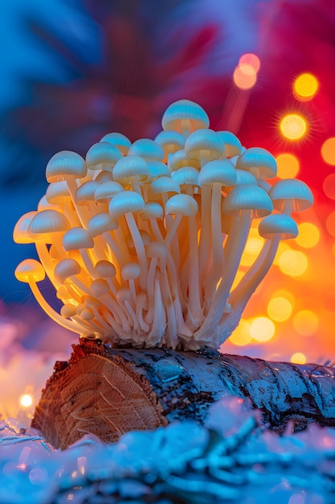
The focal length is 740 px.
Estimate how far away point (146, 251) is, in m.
0.272
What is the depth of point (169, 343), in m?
0.282
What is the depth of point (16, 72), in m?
0.353
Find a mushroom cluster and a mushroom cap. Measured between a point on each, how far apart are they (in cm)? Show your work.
Mushroom cluster: pixel (158, 233), depth ≈ 27.5 cm
Mushroom cap: pixel (247, 201), depth ≈ 25.9 cm
Offset across the image ≈ 3.3 cm
Depth offset = 27.5 - 25.9 = 1.6 cm
Distance = sqrt(offset across the image^2 + depth offset^2) = sqrt(3.3^2 + 1.6^2) = 3.7 cm
